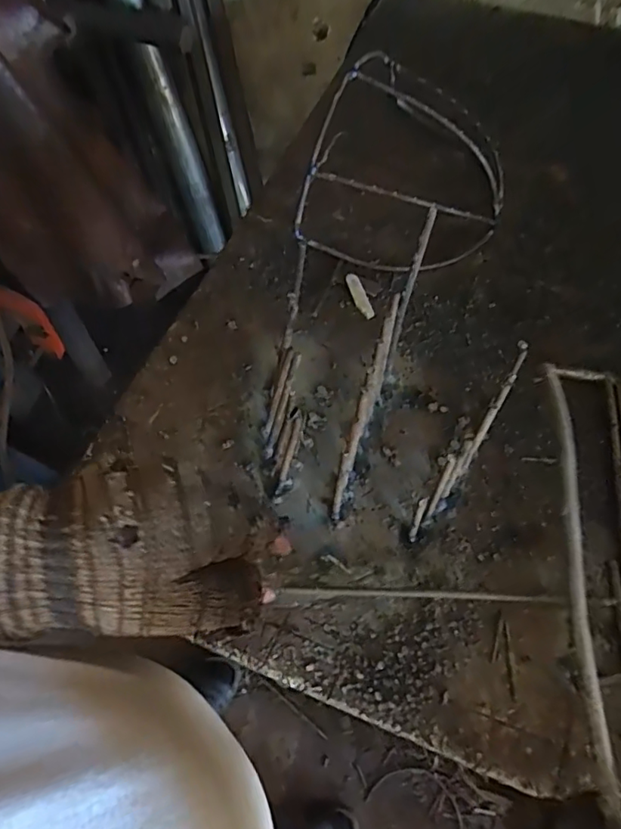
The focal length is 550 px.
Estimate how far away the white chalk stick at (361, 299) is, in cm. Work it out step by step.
Edge pixels: (349, 273), (369, 320)
Actual size: about 4.9 cm
Size in the image = sqrt((369 - 349)^2 + (320 - 273)^2) = 51 px
Distance = focal length * actual size / size in the image = 550 * 4.9 / 51 = 52.8 cm
